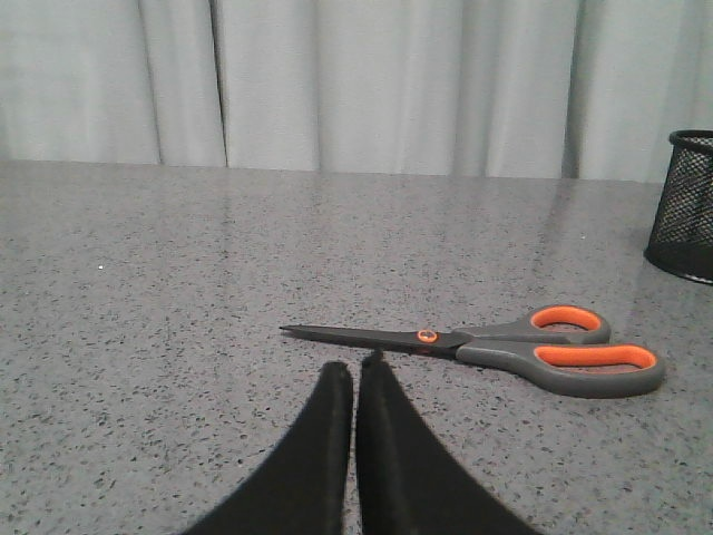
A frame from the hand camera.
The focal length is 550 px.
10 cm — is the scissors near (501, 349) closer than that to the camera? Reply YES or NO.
NO
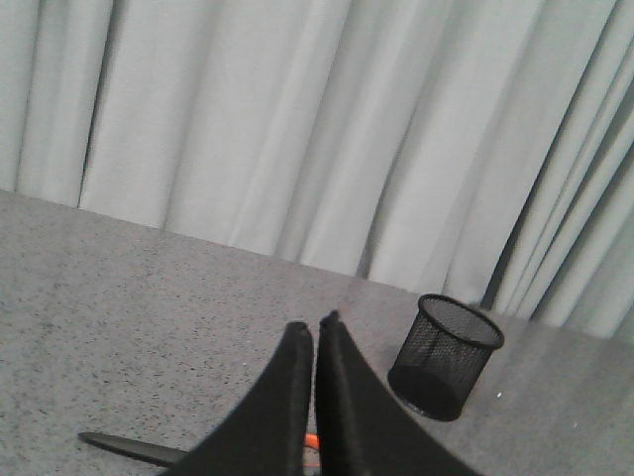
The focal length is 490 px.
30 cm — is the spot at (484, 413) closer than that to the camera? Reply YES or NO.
NO
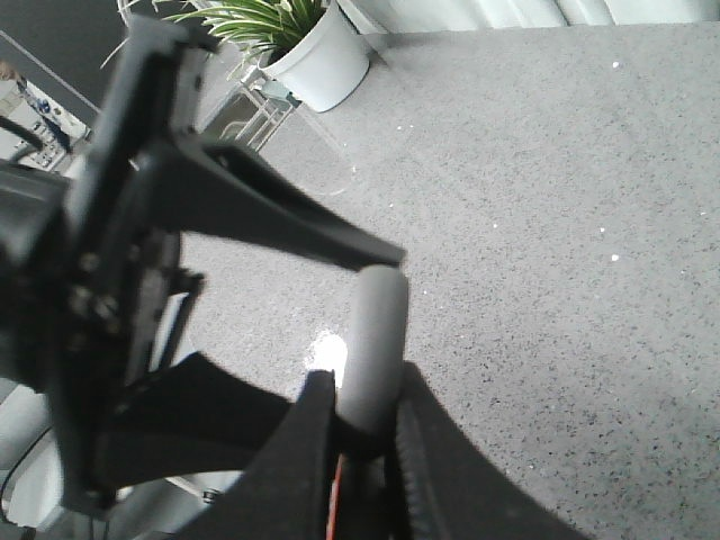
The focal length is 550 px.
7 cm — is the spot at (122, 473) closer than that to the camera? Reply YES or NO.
NO
